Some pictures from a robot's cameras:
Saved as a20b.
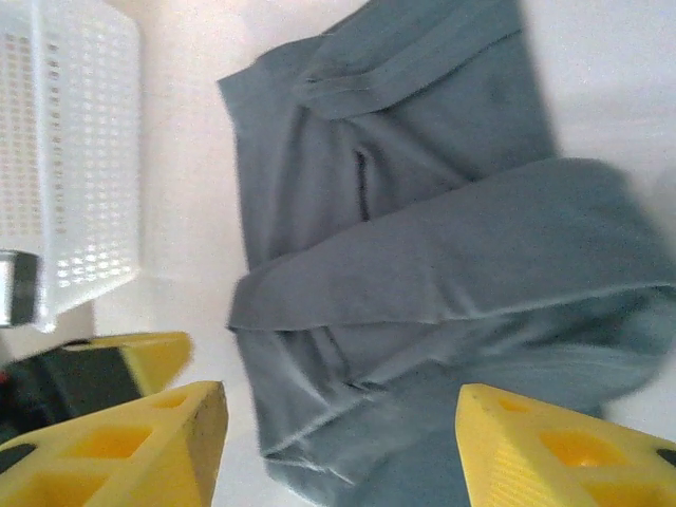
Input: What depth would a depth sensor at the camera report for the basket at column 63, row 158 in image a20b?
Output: 36.4 cm
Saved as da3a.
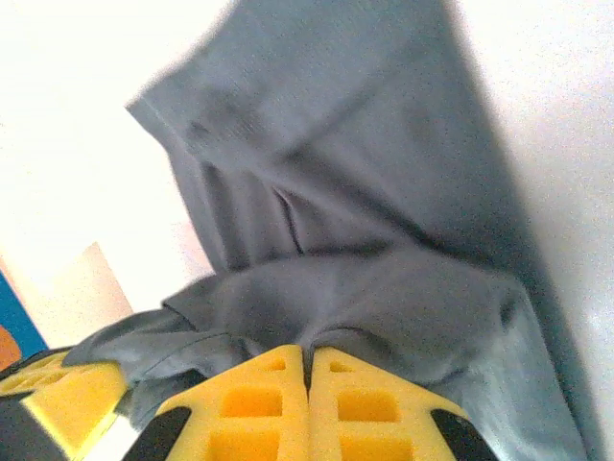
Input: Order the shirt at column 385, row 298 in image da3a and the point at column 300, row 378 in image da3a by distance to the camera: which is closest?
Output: the point at column 300, row 378 in image da3a
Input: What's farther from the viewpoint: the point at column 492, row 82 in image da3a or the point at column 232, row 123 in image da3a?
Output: the point at column 232, row 123 in image da3a
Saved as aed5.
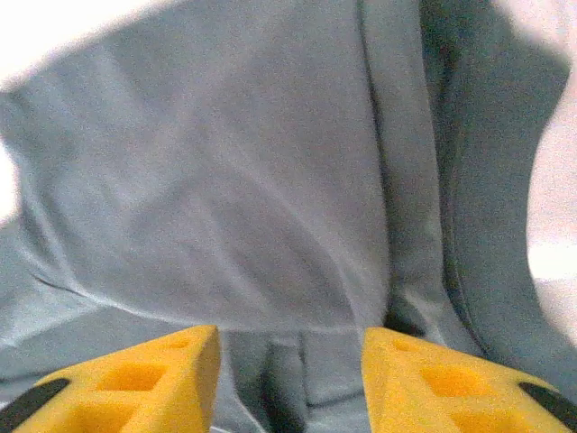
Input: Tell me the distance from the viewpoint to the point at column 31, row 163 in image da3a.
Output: 39.6 cm
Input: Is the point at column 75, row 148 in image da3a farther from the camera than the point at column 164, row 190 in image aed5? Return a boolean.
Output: true
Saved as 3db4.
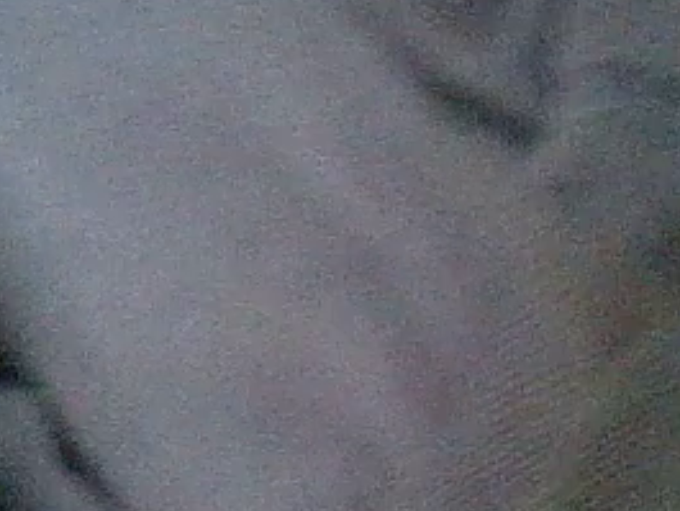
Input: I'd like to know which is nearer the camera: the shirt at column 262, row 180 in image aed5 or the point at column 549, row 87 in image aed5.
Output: the point at column 549, row 87 in image aed5
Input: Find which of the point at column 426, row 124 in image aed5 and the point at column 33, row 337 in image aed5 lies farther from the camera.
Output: the point at column 33, row 337 in image aed5
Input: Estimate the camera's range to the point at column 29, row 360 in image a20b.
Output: 21.0 cm
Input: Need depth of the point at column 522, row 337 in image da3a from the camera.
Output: 13.1 cm
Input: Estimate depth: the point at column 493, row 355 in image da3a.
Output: 12.6 cm
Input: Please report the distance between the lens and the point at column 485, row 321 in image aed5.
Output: 14.6 cm
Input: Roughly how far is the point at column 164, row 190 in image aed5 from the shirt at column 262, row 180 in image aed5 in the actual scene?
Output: 5.8 cm
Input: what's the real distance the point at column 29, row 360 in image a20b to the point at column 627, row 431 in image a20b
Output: 25.0 cm
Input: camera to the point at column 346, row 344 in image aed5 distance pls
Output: 18.0 cm
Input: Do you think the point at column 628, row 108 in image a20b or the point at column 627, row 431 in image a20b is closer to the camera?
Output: the point at column 627, row 431 in image a20b
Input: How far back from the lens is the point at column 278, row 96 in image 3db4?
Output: 9.1 cm
